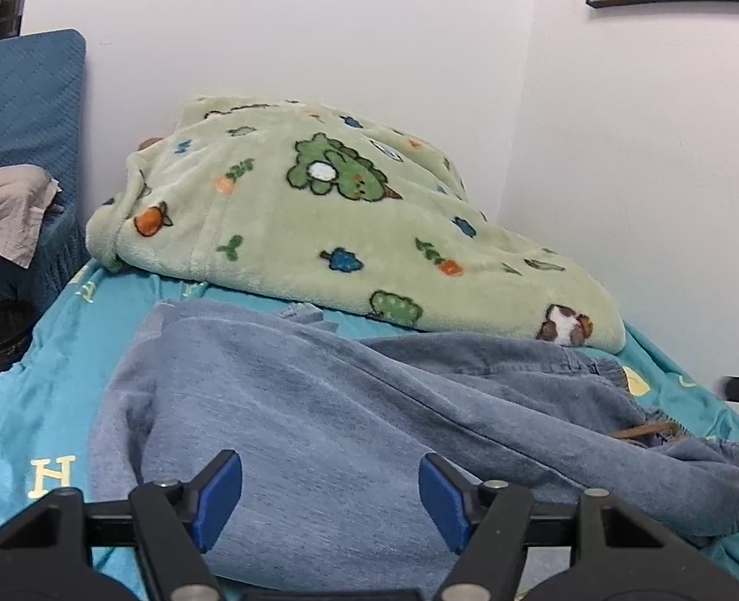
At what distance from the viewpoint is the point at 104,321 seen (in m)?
0.511

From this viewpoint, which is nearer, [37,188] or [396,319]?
[396,319]

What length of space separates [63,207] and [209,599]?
117.1 cm

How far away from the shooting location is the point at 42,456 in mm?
290

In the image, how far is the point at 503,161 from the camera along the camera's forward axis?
137.3 centimetres

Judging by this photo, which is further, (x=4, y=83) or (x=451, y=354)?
(x=4, y=83)

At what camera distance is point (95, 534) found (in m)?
0.079

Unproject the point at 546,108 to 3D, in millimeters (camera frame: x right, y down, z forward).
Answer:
(513, -562, 1181)

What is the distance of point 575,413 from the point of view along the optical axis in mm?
432

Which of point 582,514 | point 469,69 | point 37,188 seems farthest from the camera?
point 469,69

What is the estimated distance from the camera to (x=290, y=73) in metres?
1.127

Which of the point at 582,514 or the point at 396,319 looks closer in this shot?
the point at 582,514

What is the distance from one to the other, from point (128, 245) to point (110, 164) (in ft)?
2.151

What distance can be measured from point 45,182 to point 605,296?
3.791 feet

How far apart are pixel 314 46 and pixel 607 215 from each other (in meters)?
0.858

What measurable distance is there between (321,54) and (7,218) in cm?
87.8

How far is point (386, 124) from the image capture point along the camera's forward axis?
1247 mm

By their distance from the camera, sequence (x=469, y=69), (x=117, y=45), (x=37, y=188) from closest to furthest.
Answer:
(x=37, y=188) < (x=117, y=45) < (x=469, y=69)

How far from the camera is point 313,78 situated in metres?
1.149

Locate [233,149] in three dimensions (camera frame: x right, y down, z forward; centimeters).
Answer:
(-22.8, -26.6, 74.0)

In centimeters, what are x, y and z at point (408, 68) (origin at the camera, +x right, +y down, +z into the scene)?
(12.0, -66.6, 119.8)

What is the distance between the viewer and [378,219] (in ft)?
2.357

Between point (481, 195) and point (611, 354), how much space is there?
32.75 inches
